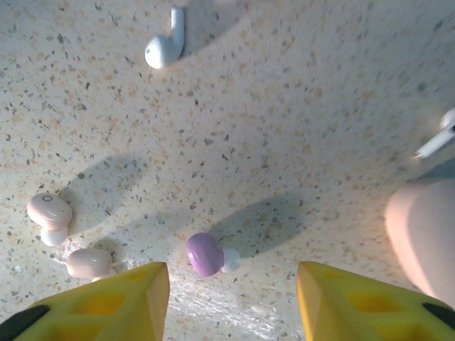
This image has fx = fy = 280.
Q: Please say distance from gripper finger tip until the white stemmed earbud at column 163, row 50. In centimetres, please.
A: Something like 10.8 centimetres.
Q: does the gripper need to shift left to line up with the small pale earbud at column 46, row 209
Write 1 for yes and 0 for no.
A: 1
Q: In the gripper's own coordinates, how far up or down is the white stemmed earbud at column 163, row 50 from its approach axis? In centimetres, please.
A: Shift 6.6 centimetres up.
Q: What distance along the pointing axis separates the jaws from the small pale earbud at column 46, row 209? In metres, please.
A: Roughly 0.045 metres.
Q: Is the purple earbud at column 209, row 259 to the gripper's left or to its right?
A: I'd say left.
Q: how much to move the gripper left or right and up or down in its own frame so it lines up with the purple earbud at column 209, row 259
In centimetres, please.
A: It's 1.0 centimetres left and 2.2 centimetres down.
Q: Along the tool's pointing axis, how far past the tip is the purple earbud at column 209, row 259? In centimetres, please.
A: 3.1 centimetres in the pointing direction.
